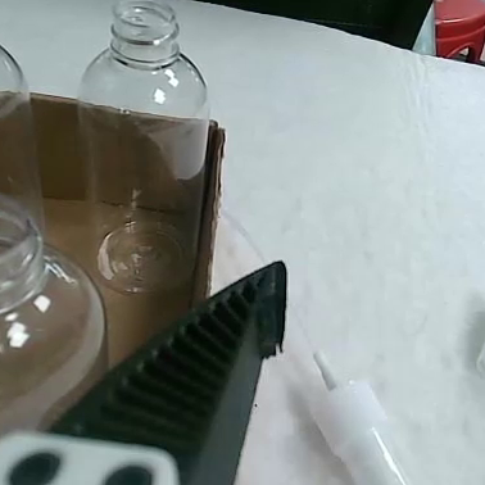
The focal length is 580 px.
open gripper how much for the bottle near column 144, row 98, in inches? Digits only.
1.5
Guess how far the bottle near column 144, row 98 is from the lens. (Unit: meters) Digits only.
0.169
